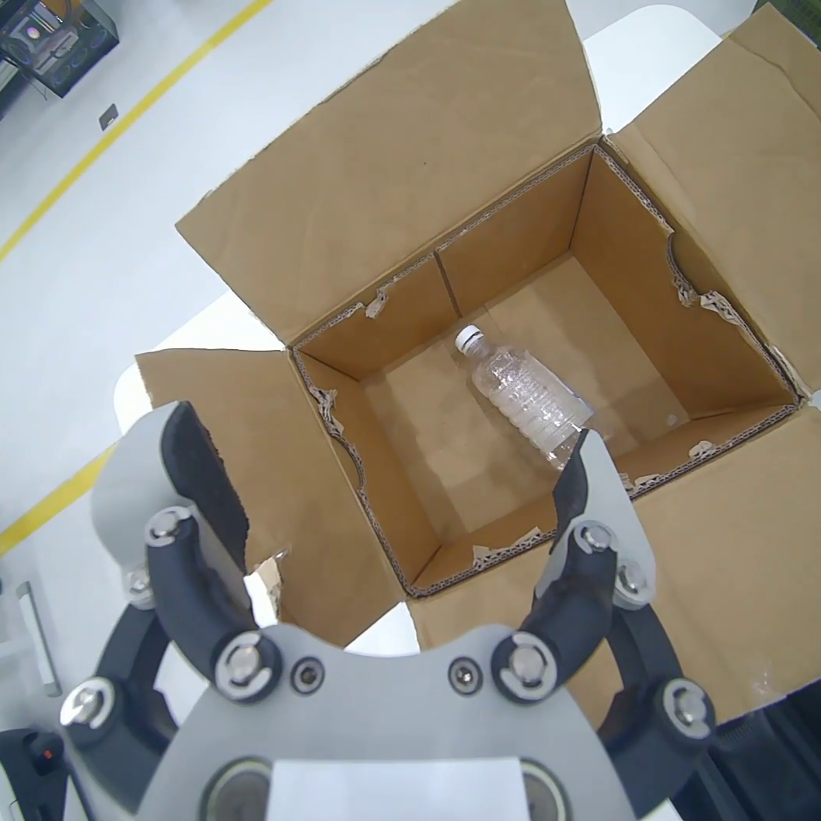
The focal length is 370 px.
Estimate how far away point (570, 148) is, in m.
0.272
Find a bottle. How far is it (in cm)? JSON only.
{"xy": [517, 383], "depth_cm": 39.0}
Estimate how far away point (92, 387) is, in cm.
148.5
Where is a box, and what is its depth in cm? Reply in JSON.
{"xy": [707, 263], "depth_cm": 23.9}
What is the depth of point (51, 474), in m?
1.497
